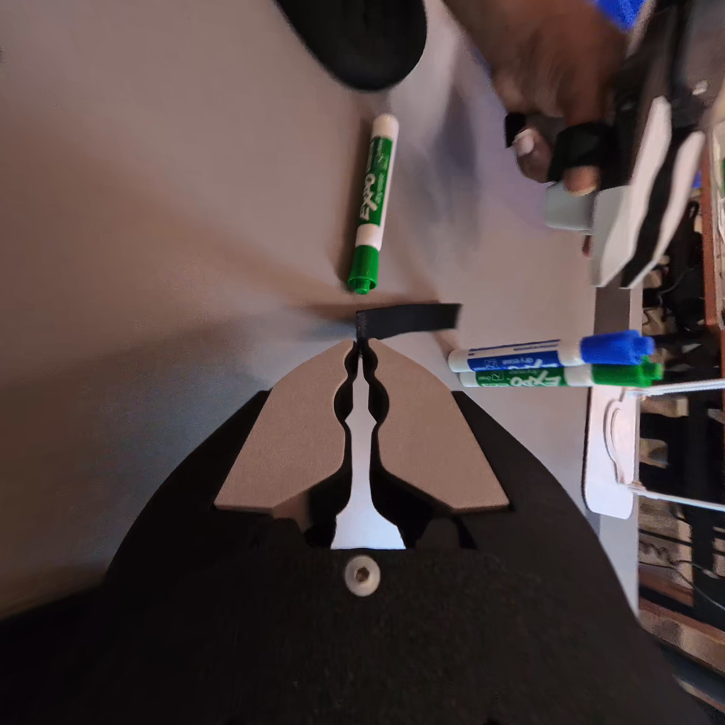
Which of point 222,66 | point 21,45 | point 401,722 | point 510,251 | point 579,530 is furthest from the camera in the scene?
point 510,251

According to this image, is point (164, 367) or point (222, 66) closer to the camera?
point (164, 367)

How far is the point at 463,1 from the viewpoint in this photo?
0.666 ft

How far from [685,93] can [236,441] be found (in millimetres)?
271

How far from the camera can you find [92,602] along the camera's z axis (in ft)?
0.380

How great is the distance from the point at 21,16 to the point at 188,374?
0.498 feet

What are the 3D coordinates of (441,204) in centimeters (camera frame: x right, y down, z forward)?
(6.7, -13.3, 25.6)

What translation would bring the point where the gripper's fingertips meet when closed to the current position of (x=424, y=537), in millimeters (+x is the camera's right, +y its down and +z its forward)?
(12, 42, -86)

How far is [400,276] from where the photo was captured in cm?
22.5

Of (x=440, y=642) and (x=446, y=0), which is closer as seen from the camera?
(x=440, y=642)

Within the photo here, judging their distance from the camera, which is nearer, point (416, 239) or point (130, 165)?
point (130, 165)

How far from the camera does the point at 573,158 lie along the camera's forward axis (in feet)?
0.574

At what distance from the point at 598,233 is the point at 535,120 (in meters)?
0.108

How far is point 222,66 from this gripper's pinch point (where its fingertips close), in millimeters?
167

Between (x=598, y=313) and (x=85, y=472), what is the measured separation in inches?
21.97

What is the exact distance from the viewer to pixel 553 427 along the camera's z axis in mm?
341

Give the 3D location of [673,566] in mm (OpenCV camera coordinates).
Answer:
(1152, 755, 1125)

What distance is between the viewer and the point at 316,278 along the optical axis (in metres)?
0.186

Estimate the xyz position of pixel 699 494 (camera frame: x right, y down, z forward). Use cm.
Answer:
(141.1, 55.5, 127.5)

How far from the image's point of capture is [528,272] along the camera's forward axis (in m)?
0.331

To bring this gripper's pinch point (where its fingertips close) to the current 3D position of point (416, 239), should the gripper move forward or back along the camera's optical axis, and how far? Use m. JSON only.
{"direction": "forward", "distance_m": 0.092}

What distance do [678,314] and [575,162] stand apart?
190.6 centimetres

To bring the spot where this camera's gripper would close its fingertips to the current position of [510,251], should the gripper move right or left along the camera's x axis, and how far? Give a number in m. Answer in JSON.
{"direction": "right", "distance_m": 0.152}

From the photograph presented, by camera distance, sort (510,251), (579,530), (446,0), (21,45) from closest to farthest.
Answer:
(579,530) < (21,45) < (446,0) < (510,251)

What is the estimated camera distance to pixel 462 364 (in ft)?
0.778

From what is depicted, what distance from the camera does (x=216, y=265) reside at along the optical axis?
0.155 metres

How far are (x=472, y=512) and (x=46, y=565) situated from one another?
158 millimetres
